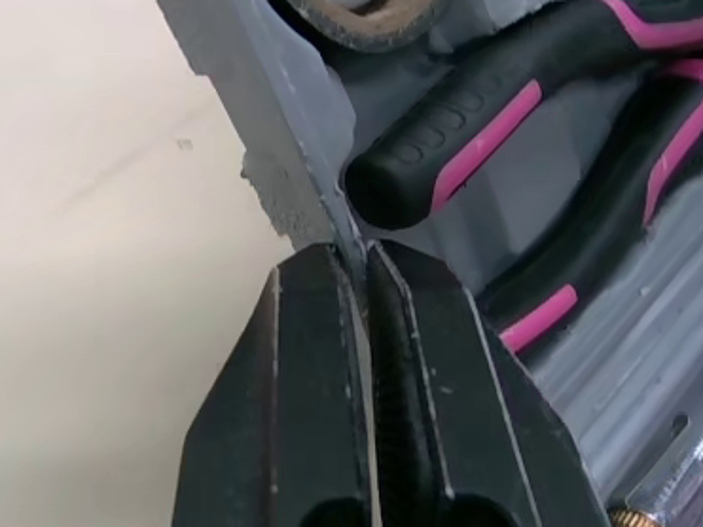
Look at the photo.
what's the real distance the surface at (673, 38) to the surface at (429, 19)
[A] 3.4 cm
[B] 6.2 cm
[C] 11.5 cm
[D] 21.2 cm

[B]

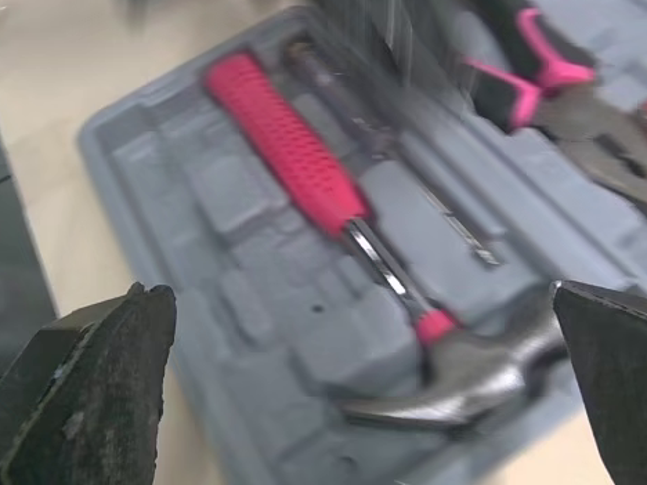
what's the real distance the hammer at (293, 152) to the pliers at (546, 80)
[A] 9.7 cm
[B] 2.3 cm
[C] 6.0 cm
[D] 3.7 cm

[A]

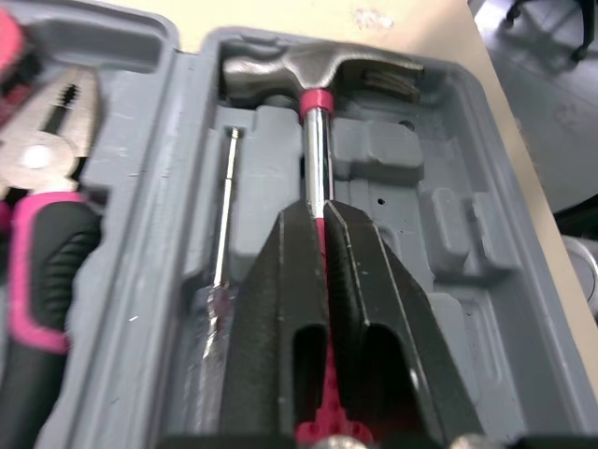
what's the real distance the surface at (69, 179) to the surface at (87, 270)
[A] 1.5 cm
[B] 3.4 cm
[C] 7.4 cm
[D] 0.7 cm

[B]

